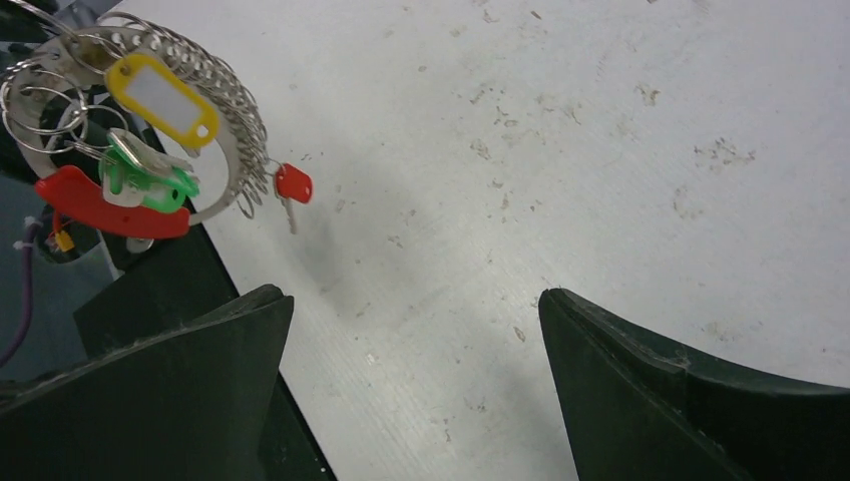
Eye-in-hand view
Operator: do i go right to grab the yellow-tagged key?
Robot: No
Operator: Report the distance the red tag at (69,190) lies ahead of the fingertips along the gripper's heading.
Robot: 4.7 cm
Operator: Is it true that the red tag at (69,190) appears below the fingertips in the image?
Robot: No
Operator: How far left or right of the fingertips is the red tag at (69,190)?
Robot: 14.1 cm left
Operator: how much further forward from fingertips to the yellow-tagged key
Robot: 8.0 cm
